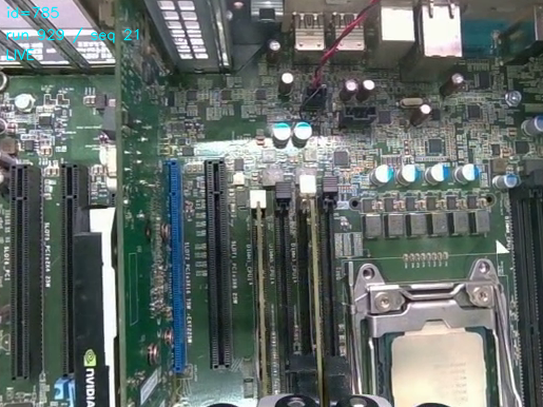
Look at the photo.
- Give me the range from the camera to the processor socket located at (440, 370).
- 180 mm
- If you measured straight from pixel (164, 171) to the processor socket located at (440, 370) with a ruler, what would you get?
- 147 mm
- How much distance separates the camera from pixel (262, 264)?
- 182 mm
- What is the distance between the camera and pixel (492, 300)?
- 185 mm
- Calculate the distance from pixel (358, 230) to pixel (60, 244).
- 133 mm
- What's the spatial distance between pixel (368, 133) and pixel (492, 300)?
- 96 mm
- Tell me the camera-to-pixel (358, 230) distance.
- 191 mm
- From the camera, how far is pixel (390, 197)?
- 193 mm
